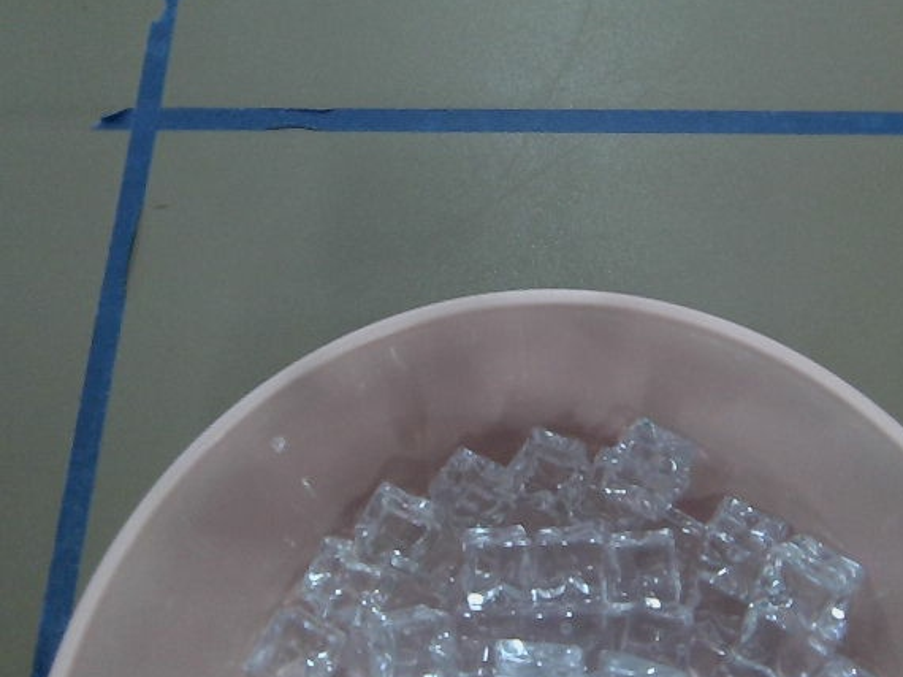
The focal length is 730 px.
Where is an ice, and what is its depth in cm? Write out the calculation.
Location: (293, 658)
Opposite edges: (261, 635), (333, 676)
Size in the image = sqrt((333 - 261)^2 + (676 - 635)^2) = 83 px
True size ≈ 2.3 cm
Distance = focal length * true size / size in the image = 730 * 2.3 / 83 = 20.2 cm
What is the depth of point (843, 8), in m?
0.301
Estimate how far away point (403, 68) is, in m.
0.293
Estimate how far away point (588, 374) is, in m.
0.189
